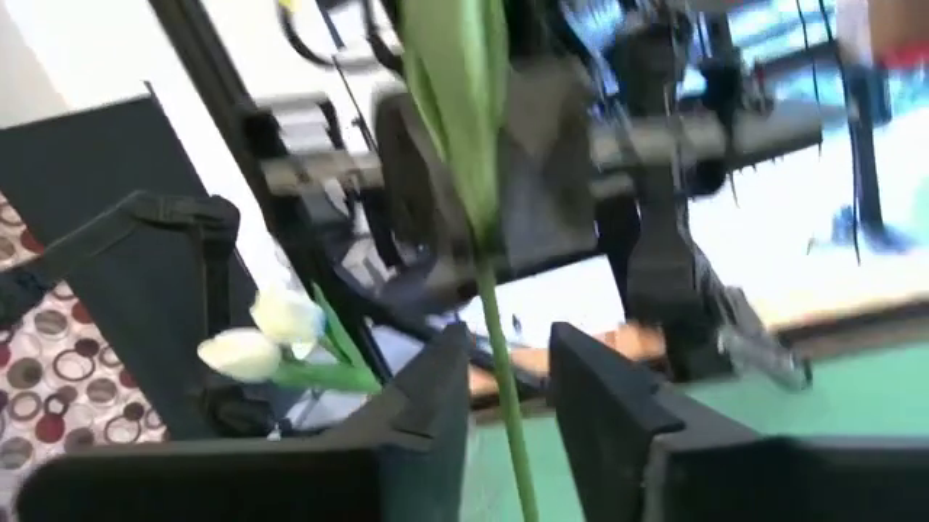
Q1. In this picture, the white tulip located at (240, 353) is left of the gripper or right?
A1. left

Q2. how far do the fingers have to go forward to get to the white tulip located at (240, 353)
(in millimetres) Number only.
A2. 156

